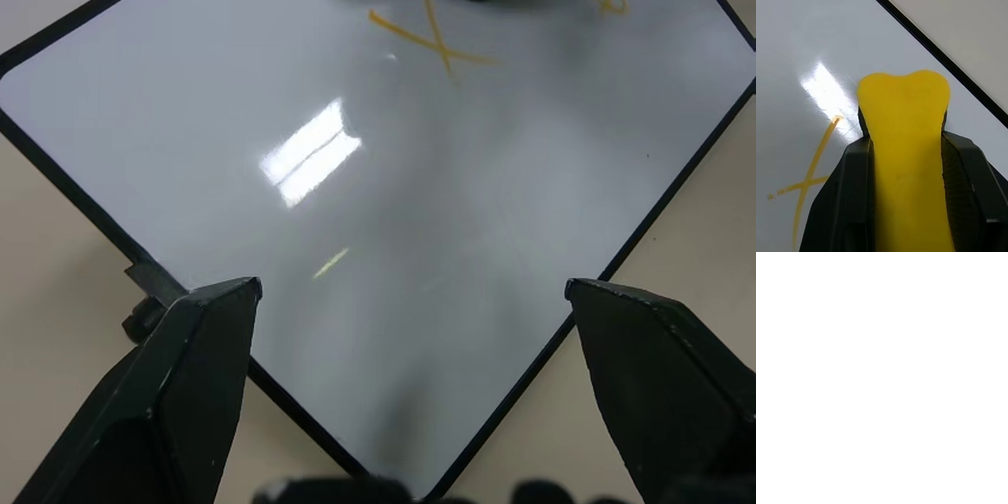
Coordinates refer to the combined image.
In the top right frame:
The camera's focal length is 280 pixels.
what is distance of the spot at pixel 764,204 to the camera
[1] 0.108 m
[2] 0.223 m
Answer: [1]
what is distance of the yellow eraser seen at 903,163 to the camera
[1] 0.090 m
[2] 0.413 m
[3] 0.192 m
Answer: [1]
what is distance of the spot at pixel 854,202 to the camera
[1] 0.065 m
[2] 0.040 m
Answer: [1]
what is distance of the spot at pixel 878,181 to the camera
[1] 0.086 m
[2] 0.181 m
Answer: [1]
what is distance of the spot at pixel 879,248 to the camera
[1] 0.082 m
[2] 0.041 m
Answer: [1]
